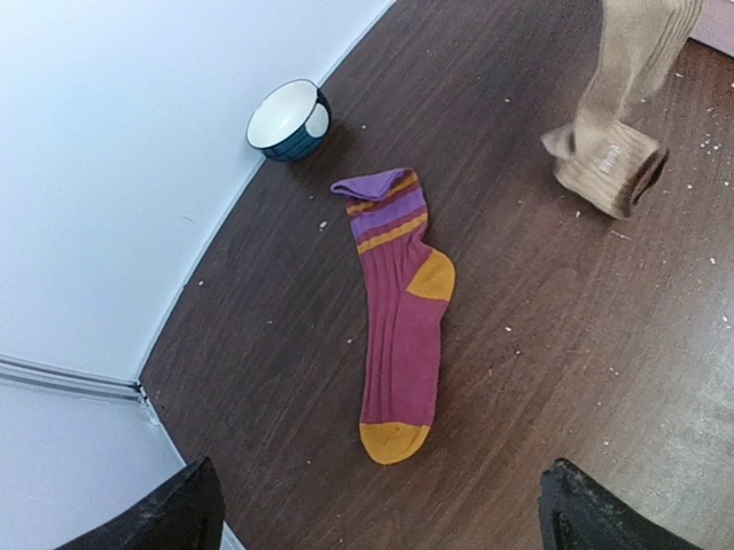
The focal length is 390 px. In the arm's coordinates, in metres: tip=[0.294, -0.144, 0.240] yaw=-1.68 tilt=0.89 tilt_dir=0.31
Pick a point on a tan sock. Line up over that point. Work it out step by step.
Tan sock: pixel (610, 163)
Spot straight below the gripper: (507, 443)
Error right in the image ~ 0.125 m
Error up in the image ~ 0.223 m
Image right, in the arm's axes = (cos(yaw), sin(yaw)) = (cos(-1.68), sin(-1.68)) = (-0.109, -0.994)
Image up, in the arm's axes = (-sin(yaw), cos(yaw)) = (0.994, -0.109)
Move = error right * image right + error up * image up = 0.125 * (-0.109, -0.994) + 0.223 * (0.994, -0.109) = (0.208, -0.149) m
New position = tip + move = (0.294, -0.144) + (0.208, -0.149) = (0.502, -0.293) m
Length of the move = sqrt(0.208**2 + (-0.149)**2) = 0.256 m
Lined up already (within 0.02 m)? 0.256 >= 0.02, so no
